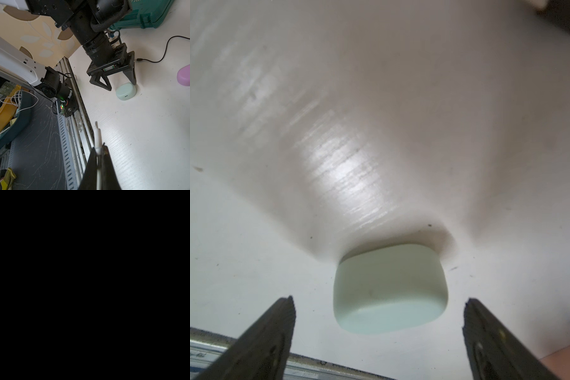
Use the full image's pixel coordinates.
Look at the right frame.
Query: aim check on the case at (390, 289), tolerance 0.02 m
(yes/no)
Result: Yes.
